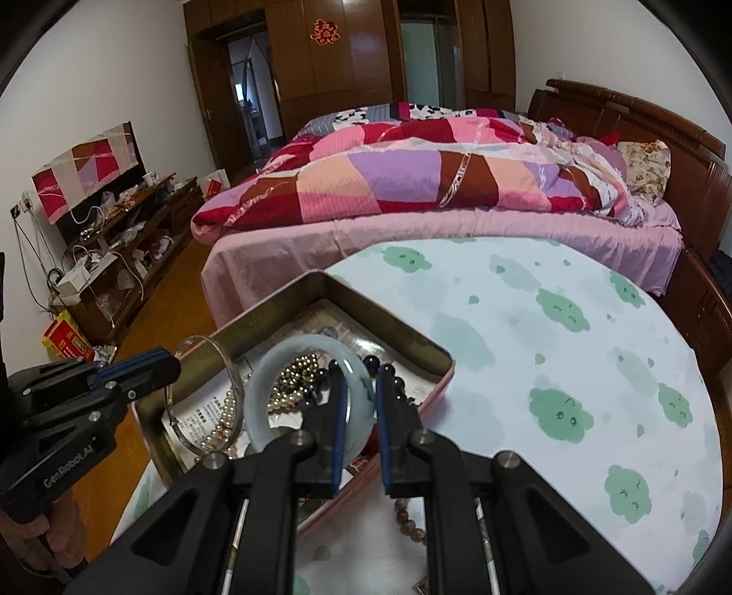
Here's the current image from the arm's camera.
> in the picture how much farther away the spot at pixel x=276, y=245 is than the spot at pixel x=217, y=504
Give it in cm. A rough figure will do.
66 centimetres.
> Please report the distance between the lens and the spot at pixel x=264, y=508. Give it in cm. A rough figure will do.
5 centimetres.
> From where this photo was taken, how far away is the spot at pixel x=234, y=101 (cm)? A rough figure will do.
272 centimetres.
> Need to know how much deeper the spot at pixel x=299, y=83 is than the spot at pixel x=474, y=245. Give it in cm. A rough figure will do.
185 centimetres.
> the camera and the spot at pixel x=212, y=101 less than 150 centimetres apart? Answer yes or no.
No.
